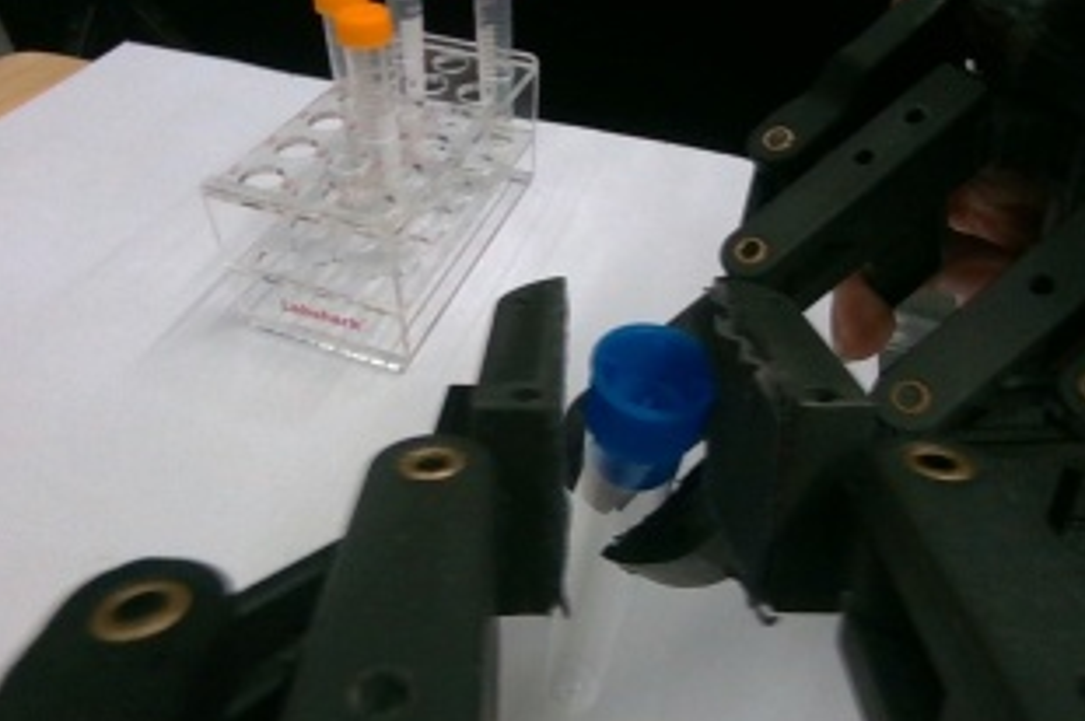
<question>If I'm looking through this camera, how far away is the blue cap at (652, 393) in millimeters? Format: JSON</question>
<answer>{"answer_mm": 99}</answer>
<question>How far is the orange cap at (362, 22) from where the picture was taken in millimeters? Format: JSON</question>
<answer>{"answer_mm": 285}</answer>
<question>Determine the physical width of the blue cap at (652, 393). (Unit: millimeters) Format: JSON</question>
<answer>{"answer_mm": 16}</answer>
